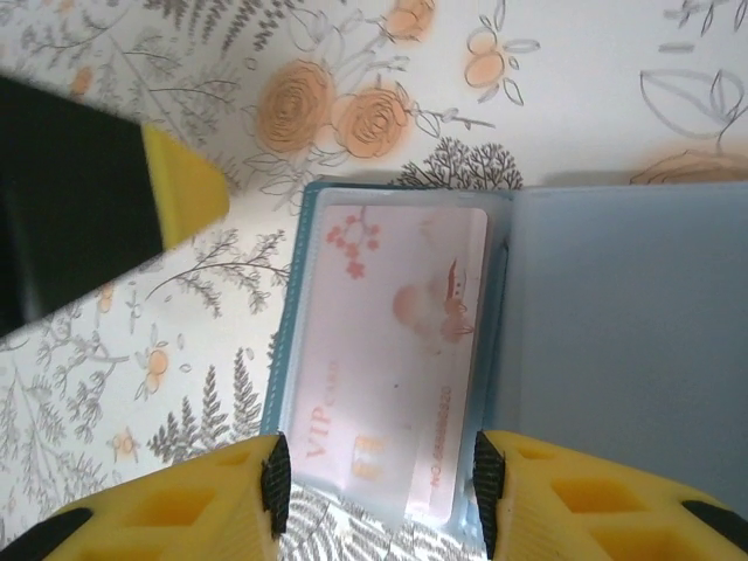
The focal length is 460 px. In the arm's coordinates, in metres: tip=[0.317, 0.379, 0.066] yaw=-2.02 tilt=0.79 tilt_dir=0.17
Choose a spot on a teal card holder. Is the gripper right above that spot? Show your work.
Teal card holder: at (620, 339)
Spot straight below the gripper: (449, 429)
Offset right in the picture: about 0.044 m
Offset up in the picture: about 0.022 m
Picture right, in the arm's axes = (cos(yaw), sin(yaw)) = (cos(-2.02), sin(-2.02)) = (-0.434, -0.901)
Picture up, in the arm's axes = (-sin(yaw), cos(yaw)) = (0.901, -0.434)
Move = offset right * picture right + offset up * picture up = 0.044 * (-0.434, -0.901) + 0.022 * (0.901, -0.434) = (0.001, -0.049) m
New position = tip + move = (0.317, 0.379) + (0.001, -0.049) = (0.318, 0.330) m
Distance to move = sqrt(0.001^2 + (-0.049)^2) = 0.049 m
Lined up (within 0.02 m)? 0.049 >= 0.02, so no
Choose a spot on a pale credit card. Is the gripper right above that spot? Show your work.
Pale credit card: at (392, 351)
Spot straight below the gripper: (449, 429)
Offset right in the picture: about -0.016 m
Offset up in the picture: about 0.022 m
Picture right, in the arm's axes = (cos(yaw), sin(yaw)) = (cos(-2.02), sin(-2.02)) = (-0.434, -0.901)
Picture up, in the arm's axes = (-sin(yaw), cos(yaw)) = (0.901, -0.434)
Move = offset right * picture right + offset up * picture up = -0.016 * (-0.434, -0.901) + 0.022 * (0.901, -0.434) = (0.027, 0.005) m
New position = tip + move = (0.317, 0.379) + (0.027, 0.005) = (0.344, 0.384) m
Distance to move = sqrt(0.027^2 + 0.005^2) = 0.027 m
Lined up (within 0.02 m)? 0.027 >= 0.02, so no
